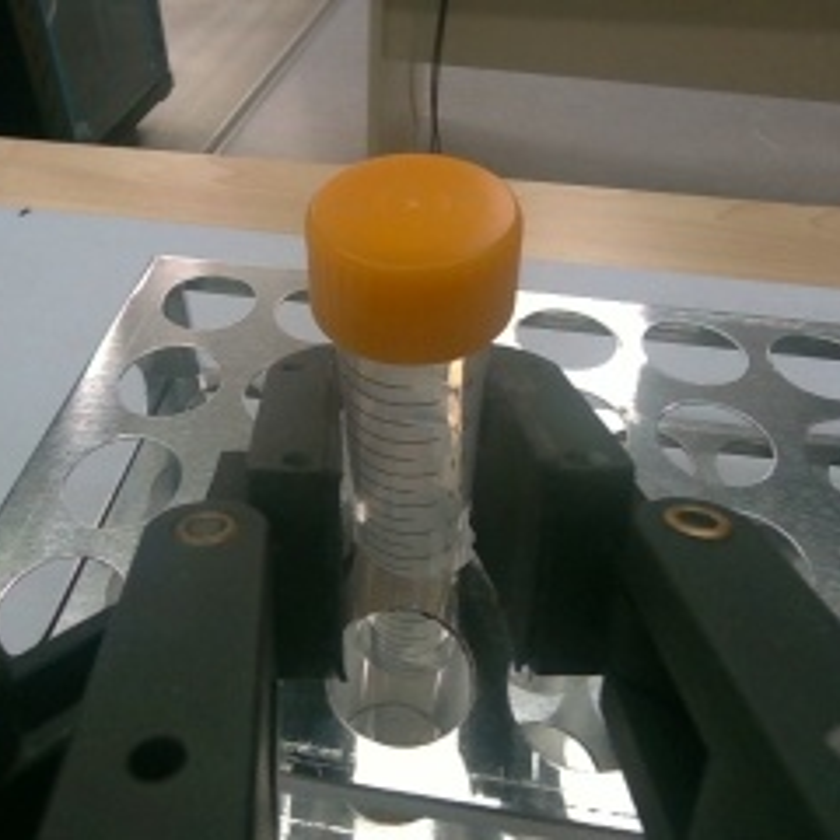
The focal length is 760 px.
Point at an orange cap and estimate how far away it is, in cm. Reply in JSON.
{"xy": [411, 215], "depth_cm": 6.5}
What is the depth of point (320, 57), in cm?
231.2
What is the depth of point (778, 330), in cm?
14.6
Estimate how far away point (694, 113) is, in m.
1.999
